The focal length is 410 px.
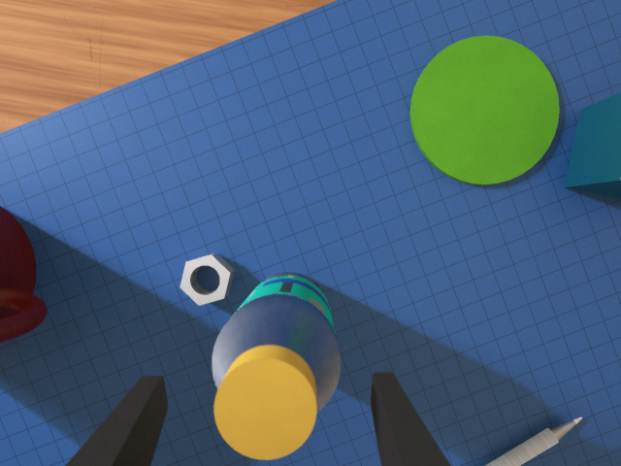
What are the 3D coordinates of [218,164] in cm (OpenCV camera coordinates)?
(-5.4, -4.0, 24.3)

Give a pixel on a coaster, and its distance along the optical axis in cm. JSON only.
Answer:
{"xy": [484, 110], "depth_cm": 23.8}

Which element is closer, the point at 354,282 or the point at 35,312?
the point at 35,312

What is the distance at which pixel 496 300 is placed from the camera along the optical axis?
245 millimetres

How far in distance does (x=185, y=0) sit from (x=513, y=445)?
32.7cm

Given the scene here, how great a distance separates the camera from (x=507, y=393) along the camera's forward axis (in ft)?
0.808

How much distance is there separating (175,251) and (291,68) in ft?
0.419

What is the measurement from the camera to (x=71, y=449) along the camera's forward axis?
0.247m

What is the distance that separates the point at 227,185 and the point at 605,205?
224 mm

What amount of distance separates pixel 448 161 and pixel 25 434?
29.9 cm

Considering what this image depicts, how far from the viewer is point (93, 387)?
0.808 feet

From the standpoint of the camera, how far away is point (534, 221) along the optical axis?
0.243 meters

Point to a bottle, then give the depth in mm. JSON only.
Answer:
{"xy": [275, 367], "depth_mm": 120}

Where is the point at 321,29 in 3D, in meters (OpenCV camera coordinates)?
(0.007, -0.119, 0.240)

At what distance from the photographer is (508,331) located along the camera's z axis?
245 mm

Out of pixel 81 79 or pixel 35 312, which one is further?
pixel 81 79

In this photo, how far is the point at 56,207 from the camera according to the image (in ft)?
0.798

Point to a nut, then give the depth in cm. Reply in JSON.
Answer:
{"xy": [195, 286], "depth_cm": 23.6}

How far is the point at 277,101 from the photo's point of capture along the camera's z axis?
241 mm
